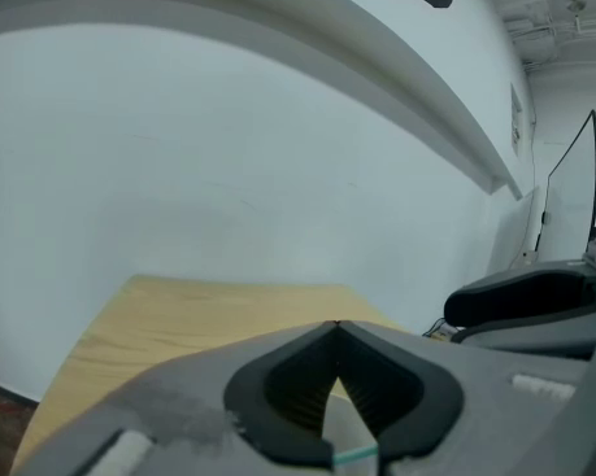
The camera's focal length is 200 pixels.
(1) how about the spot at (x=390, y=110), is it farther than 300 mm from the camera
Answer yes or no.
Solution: yes
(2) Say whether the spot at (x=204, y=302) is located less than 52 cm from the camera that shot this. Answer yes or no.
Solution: yes
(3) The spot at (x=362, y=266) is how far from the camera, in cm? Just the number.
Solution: 64.6
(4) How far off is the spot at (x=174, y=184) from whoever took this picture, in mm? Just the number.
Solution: 395
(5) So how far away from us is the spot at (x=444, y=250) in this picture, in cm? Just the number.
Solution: 85.8
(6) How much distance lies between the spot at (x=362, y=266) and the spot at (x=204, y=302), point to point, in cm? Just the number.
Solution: 48.9
